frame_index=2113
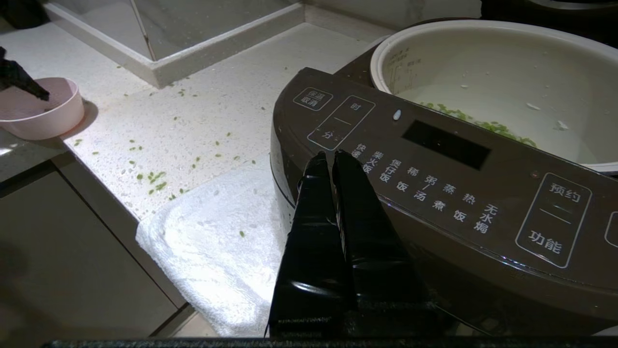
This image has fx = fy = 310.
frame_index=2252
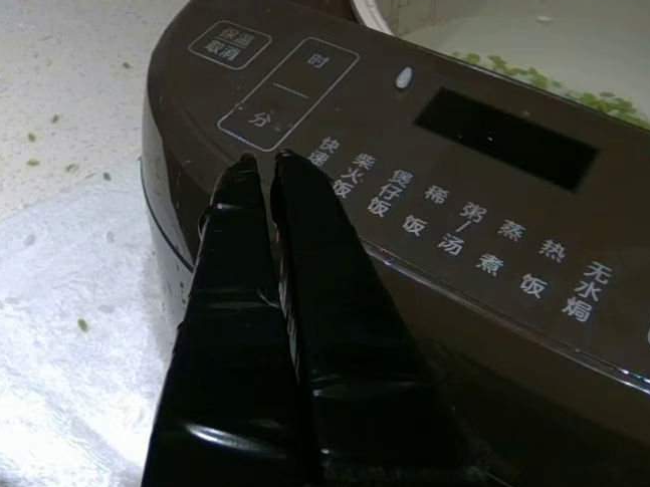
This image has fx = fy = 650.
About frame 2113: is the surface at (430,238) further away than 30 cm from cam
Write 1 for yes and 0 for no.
0

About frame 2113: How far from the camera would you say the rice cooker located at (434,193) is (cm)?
14.6

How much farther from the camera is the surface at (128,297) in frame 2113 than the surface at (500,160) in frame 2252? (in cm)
66.7

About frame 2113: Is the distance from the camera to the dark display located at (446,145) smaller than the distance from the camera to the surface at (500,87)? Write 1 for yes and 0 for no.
1

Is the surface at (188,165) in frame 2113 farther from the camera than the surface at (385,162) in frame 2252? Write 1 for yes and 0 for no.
1

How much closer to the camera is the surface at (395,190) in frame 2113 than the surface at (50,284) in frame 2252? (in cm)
20.6

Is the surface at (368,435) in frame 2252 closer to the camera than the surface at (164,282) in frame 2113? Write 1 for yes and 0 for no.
1

